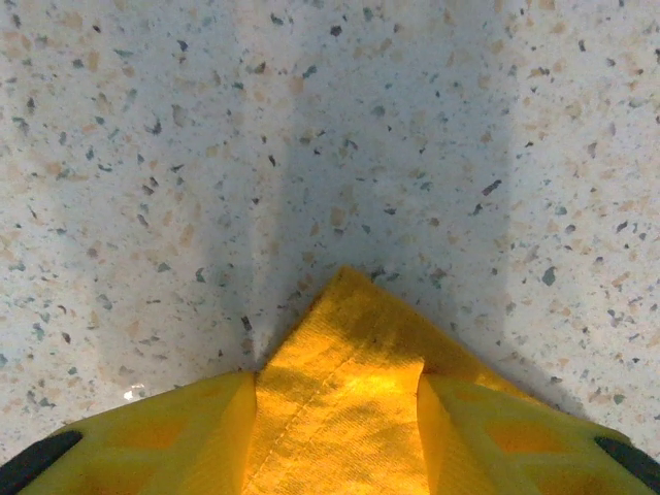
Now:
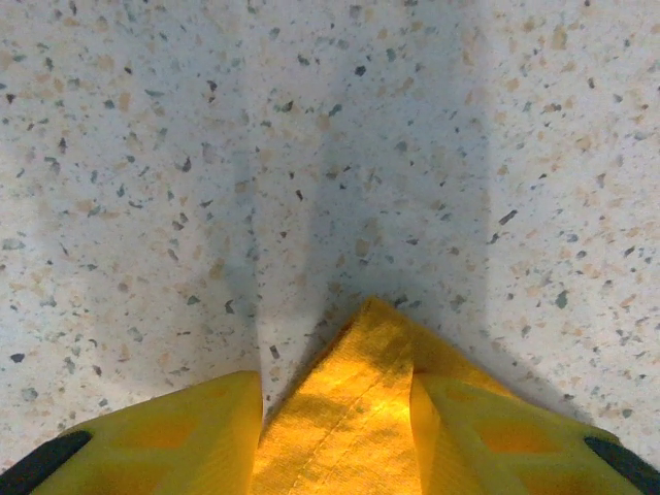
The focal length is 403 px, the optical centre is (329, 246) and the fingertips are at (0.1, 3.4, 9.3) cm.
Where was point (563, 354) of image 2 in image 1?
[550, 334]
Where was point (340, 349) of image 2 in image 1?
[311, 320]
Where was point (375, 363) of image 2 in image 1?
[347, 337]
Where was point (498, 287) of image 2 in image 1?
[481, 261]
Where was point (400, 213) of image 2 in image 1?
[377, 181]
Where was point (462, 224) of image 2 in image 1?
[443, 193]
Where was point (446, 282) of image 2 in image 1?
[425, 254]
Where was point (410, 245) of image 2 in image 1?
[388, 215]
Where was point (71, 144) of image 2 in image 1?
[39, 105]
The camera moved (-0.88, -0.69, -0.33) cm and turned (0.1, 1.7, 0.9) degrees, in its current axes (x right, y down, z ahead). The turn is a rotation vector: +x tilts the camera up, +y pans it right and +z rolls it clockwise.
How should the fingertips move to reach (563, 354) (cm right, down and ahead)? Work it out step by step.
Same point in image 1: (550, 334)
Lens distortion: small
Corrected for the turn = (550, 334) rotated by (-0.1, -1.7, -0.9) degrees = (536, 330)
Shift in x = 536 - 563 = -27 px
Pixels from centre = 536 - 329 = 207 px
Depth = (focal length * move right - pixels from centre * move ahead) / shift = (403 * (-0.88) - 207 * (-0.33)) / (-27) = (-354.64 - (-68.31)) / (-27) = -286.33 / (-27) = 10.6 cm
Right of the camera = (x - centre x) * depth / focal length = (563 - 329) * 10.6 / 403 = 6.2 cm
Down from the camera = (y - centre y) * depth / focal length = (354 - 246) * 10.6 / 403 = 2.8 cm
Offset = (right, down, depth) - fingertips = (6.2, 2.8, 10.6) - (0.1, 3.4, 9.3) = (6.1, -0.6, 1.3) cm
Is that point where the fingertips would close? no
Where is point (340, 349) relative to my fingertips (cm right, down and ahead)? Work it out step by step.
Same point in image 1: (311, 320)
Lens distortion: small
Corrected for the turn = (311, 320) rotated by (-0.1, -1.7, -0.9) degrees = (300, 321)
Shift in x = 300 - 340 = -40 px
Pixels from centre = 300 - 329 = -29 px
Depth = (focal length * move right - pixels from centre * move ahead) / shift = (403 * (-0.88) - (-29) * (-0.33)) / (-40) = (-354.64 - 9.57) / (-40) = -364.21 / (-40) = 9.1 cm
Right of the camera = (x - centre x) * depth / focal length = (340 - 329) * 9.1 / 403 = 0.2 cm
Down from the camera = (y - centre y) * depth / focal length = (349 - 246) * 9.1 / 403 = 2.3 cm
Offset = (right, down, depth) - fingertips = (0.2, 2.3, 9.1) - (0.1, 3.4, 9.3) = (0.1, -1.1, -0.2) cm
Is that point where the fingertips would close? maybe
